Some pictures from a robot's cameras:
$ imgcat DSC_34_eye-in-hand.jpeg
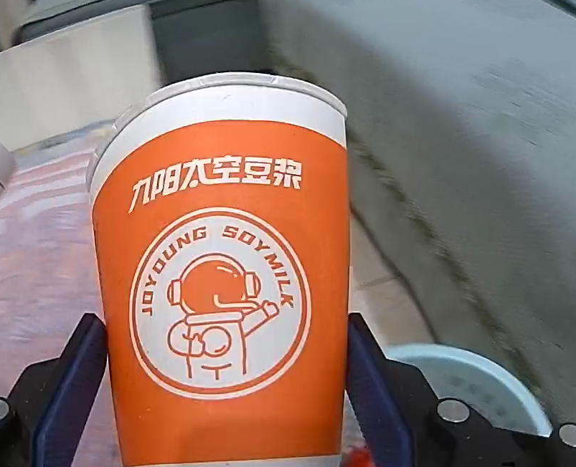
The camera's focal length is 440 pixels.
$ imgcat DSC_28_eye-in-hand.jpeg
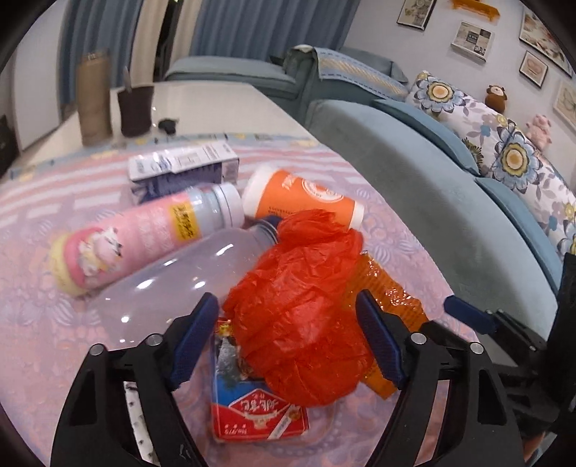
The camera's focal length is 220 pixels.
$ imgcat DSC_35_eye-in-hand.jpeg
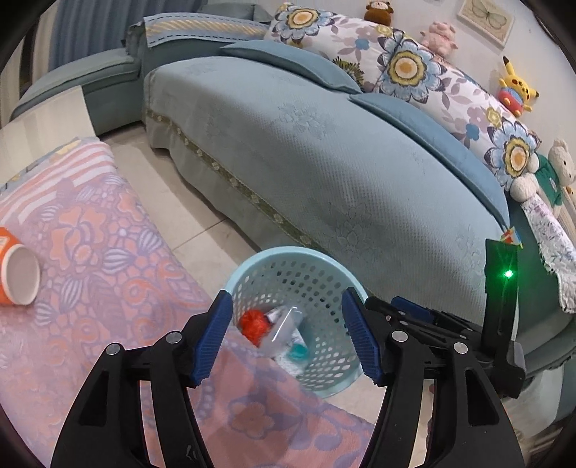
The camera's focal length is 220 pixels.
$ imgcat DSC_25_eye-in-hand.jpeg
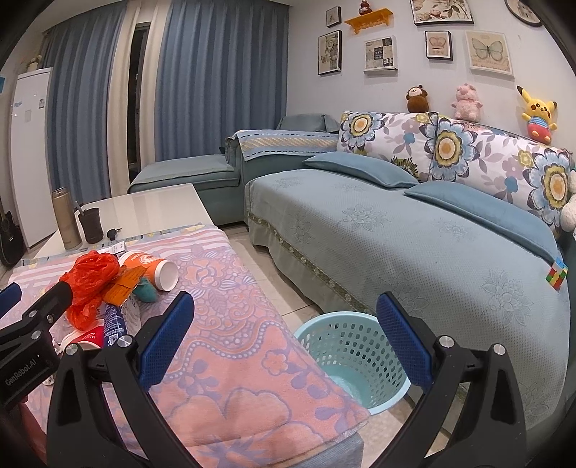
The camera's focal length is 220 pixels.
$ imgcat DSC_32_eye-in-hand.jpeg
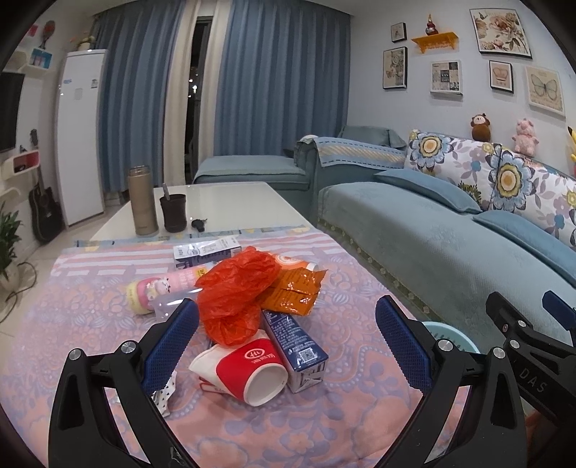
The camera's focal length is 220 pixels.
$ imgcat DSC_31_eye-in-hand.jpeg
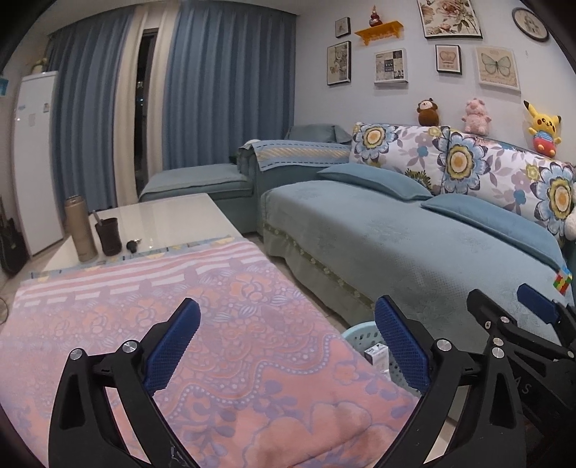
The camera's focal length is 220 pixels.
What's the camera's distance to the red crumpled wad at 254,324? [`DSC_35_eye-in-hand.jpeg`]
About 47.4 centimetres from the camera.
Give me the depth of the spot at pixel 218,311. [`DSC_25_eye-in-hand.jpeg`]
Its depth is about 30.5 centimetres.
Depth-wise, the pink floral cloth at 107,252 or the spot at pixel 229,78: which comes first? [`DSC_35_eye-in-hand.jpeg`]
Looks like the pink floral cloth at 107,252.
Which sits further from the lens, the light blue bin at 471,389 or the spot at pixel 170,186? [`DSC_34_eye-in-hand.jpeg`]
Looks like the light blue bin at 471,389.
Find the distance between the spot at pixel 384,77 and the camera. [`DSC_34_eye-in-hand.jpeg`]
I'd say 58.2 centimetres.
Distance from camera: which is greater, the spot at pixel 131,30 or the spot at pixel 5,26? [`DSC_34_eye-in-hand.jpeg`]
The spot at pixel 5,26, by depth.
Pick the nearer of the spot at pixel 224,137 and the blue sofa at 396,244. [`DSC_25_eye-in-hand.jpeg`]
The blue sofa at 396,244 is the nearer one.
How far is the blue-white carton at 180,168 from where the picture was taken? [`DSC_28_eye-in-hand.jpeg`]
21.8 centimetres from the camera.
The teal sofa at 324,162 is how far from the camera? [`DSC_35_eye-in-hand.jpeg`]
38.4 centimetres.
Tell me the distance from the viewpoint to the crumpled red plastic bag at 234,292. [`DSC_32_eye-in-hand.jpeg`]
21.1 centimetres.
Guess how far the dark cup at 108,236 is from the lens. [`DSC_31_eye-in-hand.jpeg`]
It's roughly 46.0 centimetres from the lens.
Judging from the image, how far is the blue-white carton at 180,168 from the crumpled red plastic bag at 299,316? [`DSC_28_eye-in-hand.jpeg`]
They're about 20.9 centimetres apart.
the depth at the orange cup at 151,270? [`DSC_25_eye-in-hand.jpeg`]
Its depth is about 31.0 centimetres.
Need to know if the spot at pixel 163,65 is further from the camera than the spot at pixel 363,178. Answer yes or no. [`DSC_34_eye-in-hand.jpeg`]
yes
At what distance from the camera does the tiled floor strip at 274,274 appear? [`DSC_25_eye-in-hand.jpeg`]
Around 107.0 centimetres.
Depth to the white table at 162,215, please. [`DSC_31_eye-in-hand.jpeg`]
That's 79.4 centimetres.
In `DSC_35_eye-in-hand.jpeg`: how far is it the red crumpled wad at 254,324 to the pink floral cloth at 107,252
Around 38.1 centimetres, point to point.
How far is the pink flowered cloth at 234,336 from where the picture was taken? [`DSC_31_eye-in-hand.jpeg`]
Around 28.6 centimetres.
